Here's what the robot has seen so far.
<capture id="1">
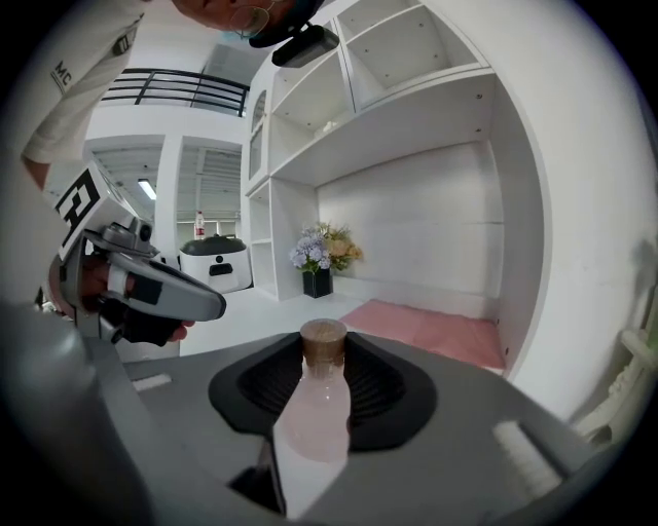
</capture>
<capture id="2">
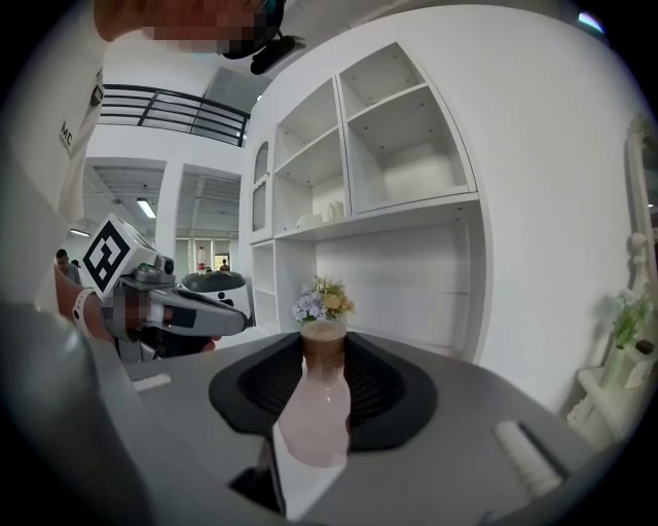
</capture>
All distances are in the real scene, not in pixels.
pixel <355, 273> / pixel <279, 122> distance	746 mm.
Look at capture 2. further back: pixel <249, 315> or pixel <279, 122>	Pixel <249, 315>.
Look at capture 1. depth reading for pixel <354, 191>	532 mm.
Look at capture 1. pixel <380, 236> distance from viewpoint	485 mm.
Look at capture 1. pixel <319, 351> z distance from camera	86 mm.
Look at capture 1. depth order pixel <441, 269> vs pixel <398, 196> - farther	Pixel <398, 196>.
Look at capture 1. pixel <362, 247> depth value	536 mm.
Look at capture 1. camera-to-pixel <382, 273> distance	493 mm.
